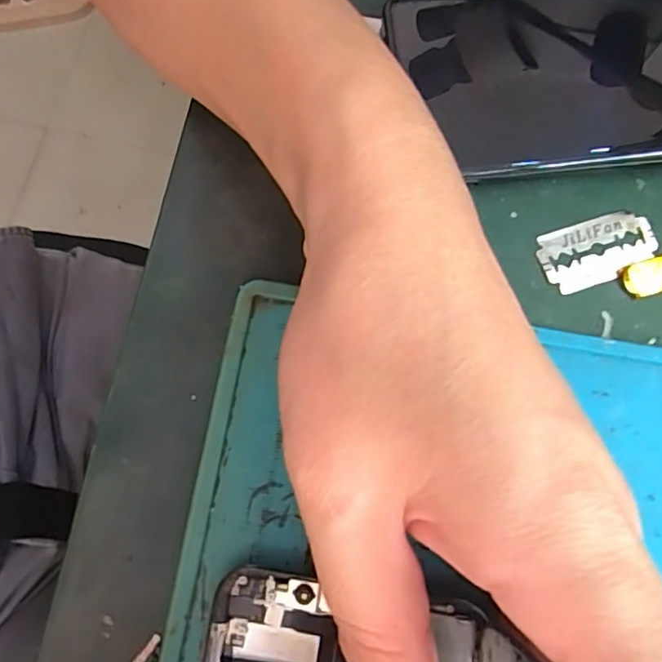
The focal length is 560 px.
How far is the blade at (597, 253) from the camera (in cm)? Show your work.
Edge pixels: (541, 270), (653, 231)
True size: about 4.1 cm
Size in pixels = sqrt((653 - 541)^2 + (270 - 231)^2) = 119 px
Distance = focal length * true size / size in pixels = 560 * 4.1 / 119 = 19.3 cm
